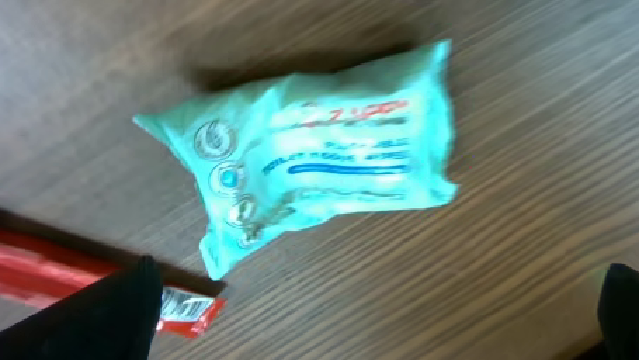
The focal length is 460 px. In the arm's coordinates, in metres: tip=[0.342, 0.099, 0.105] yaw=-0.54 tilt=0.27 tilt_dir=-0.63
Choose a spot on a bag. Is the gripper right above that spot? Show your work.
Bag: at (305, 148)
Going straight down, the gripper lands at: (319, 110)
Error right in the image ≈ -0.006 m
Error up in the image ≈ -0.019 m
Image right, in the arm's axes = (cos(yaw), sin(yaw)) = (cos(-0.54), sin(-0.54)) = (0.858, -0.514)
Image up, in the arm's axes = (-sin(yaw), cos(yaw)) = (0.514, 0.858)
Move = error right × image right + error up × image up = -0.006 × (0.858, -0.514) + (-0.019) × (0.514, 0.858) = (-0.015, -0.013) m
Goal = tip + move = (0.342, 0.099) + (-0.015, -0.013) = (0.327, 0.086) m
Length of the move = √((-0.015)² + (-0.013)²) = 0.01985 m
Lined up (within 0.02 m)? 0.01985 < 0.02, so yes
